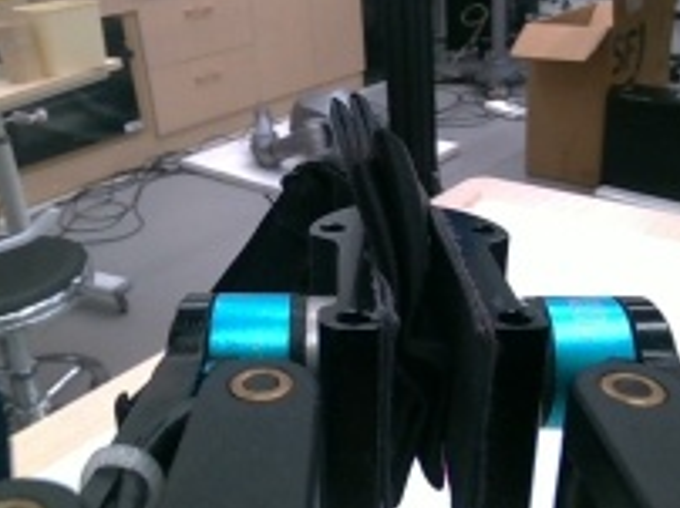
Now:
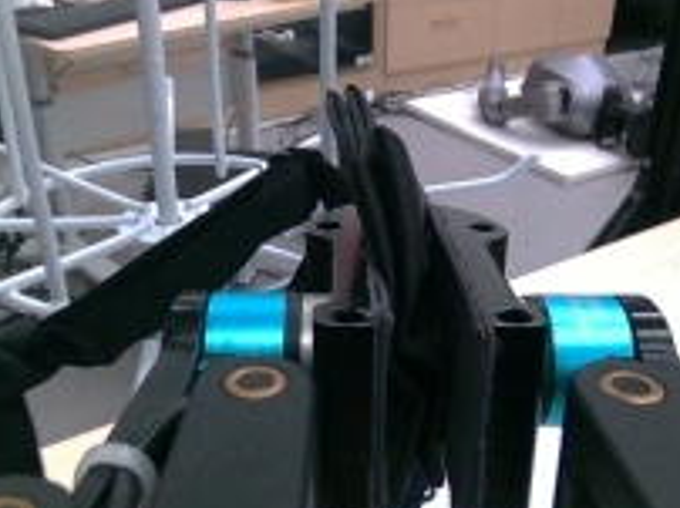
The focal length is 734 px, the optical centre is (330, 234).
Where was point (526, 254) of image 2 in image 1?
hidden
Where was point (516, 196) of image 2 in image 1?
hidden
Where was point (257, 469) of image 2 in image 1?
on the gripper
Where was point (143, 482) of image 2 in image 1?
on the gripper
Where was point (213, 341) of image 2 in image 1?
on the gripper
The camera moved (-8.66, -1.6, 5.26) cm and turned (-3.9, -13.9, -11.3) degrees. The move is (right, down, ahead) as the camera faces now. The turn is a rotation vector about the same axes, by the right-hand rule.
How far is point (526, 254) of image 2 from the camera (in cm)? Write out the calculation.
Same point in image 1: hidden, so can't triangulate
Depth ≈ 187.7 cm
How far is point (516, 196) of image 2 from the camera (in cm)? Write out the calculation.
Same point in image 1: hidden, so can't triangulate
Depth ≈ 217.3 cm
